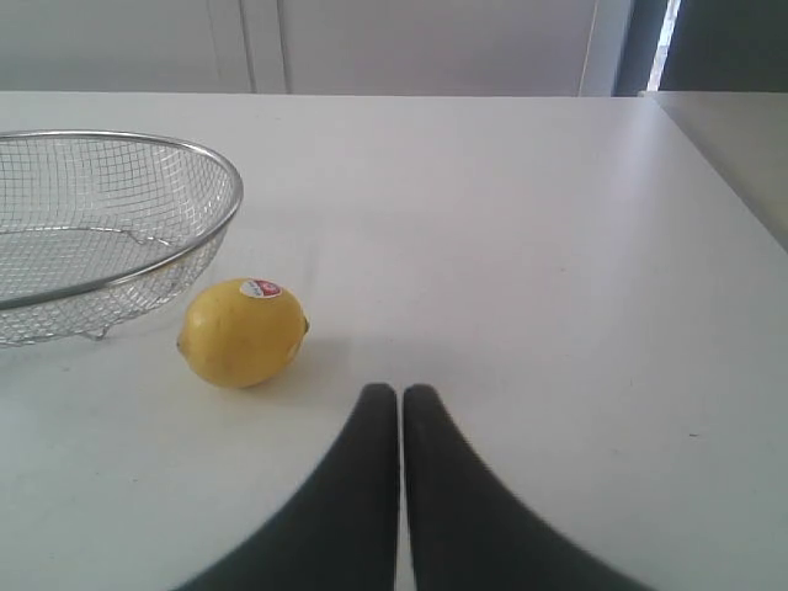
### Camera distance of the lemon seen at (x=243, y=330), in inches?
That's 12.6 inches.

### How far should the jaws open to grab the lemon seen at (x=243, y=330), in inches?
It's about 2.5 inches across.

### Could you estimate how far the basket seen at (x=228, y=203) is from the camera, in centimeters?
Roughly 39.3 centimeters from the viewpoint.

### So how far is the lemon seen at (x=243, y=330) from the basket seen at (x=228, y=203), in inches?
About 4.2 inches.

